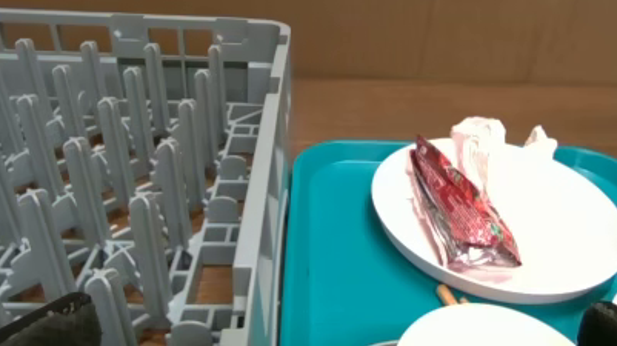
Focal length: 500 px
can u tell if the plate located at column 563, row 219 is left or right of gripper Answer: Right
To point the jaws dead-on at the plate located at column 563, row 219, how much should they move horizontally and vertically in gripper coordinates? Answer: Right 0.176 m, down 0.155 m
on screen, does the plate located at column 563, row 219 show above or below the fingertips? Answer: Above
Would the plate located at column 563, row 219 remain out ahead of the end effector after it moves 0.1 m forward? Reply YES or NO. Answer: YES
